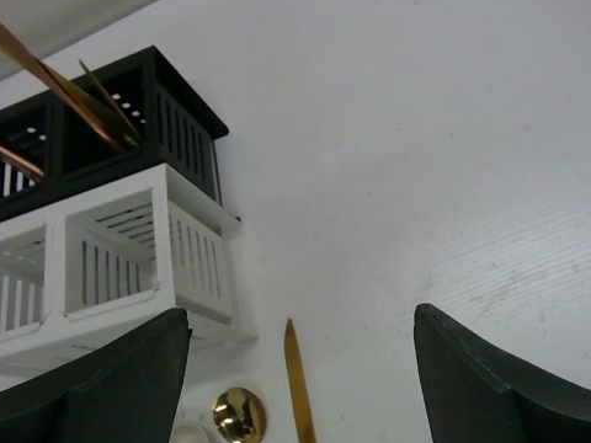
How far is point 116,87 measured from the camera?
40.4 cm

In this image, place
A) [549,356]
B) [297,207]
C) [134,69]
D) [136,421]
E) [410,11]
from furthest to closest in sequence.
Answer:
1. [410,11]
2. [297,207]
3. [134,69]
4. [549,356]
5. [136,421]

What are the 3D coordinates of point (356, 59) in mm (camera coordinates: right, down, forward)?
(60, -157, 482)

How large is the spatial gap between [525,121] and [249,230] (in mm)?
258

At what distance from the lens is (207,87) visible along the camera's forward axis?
1.756 ft

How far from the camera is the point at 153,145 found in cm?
35.4

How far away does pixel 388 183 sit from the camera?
42.5 cm

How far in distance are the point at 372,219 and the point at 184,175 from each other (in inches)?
6.33

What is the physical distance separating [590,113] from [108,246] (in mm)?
403

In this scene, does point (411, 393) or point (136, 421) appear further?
point (411, 393)

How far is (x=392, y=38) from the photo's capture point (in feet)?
1.563

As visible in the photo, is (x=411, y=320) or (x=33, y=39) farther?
(x=33, y=39)

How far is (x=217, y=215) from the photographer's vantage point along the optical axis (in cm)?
42.5

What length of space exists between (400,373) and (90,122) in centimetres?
31.8

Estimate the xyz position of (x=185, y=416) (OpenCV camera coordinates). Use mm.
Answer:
(-95, 169, 413)

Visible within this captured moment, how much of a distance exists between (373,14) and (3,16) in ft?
1.531

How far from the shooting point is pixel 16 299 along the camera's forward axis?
1.331 ft

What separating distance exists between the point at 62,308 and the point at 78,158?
128mm

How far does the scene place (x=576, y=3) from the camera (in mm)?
425

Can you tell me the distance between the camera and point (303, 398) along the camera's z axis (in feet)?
1.257

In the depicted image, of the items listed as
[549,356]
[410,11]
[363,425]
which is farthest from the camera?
[410,11]

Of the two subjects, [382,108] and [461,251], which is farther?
[382,108]

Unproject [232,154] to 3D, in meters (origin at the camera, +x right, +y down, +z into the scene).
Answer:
(-0.062, -0.066, 0.493)
